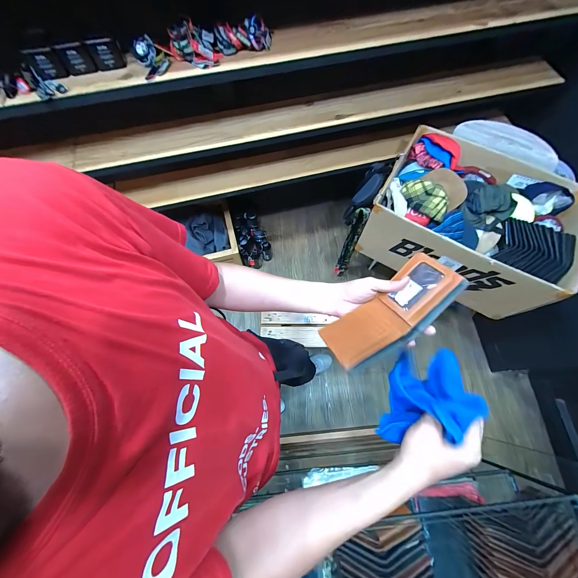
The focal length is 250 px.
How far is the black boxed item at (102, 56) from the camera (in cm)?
66.7
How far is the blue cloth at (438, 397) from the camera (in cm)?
34.4
